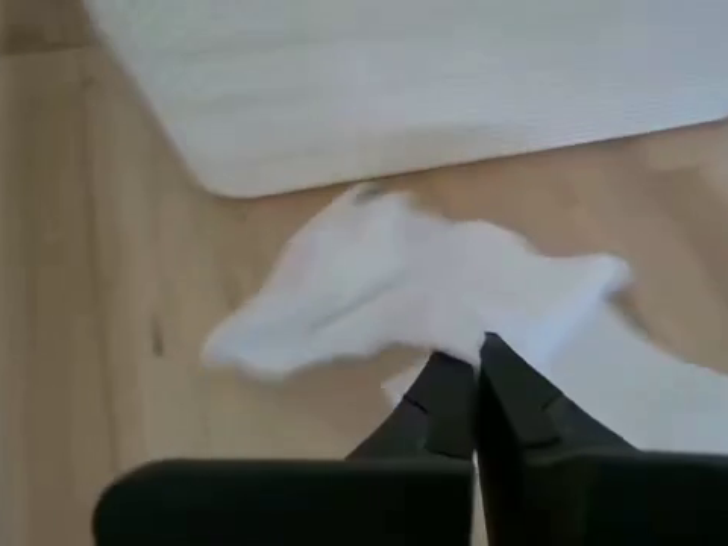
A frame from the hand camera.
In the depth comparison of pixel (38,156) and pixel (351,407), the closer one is pixel (351,407).
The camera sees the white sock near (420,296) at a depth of 6.3 inches.
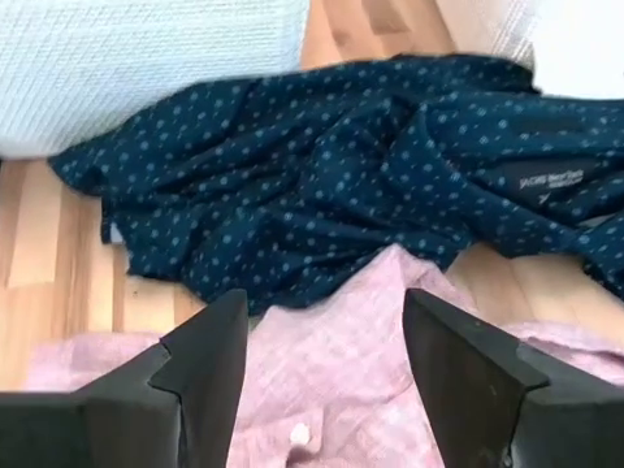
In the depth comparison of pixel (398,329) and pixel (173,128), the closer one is pixel (398,329).
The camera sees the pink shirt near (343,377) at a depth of 7.7 inches.
